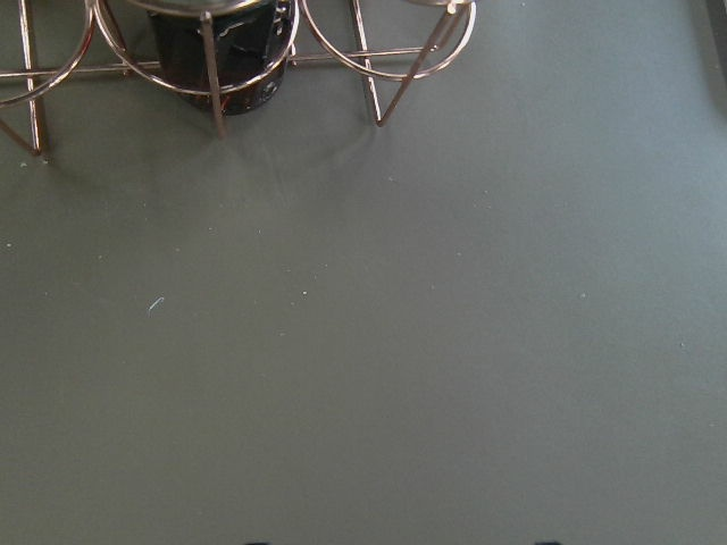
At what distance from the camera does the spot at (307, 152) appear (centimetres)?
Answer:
29.8 cm
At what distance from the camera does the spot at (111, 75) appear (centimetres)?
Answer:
28.1 cm
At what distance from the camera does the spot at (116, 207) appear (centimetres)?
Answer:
27.3 cm
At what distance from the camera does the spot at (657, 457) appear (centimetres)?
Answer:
32.1 cm
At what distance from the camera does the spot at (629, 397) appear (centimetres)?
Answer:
32.2 cm
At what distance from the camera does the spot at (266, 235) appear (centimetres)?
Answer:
28.8 cm
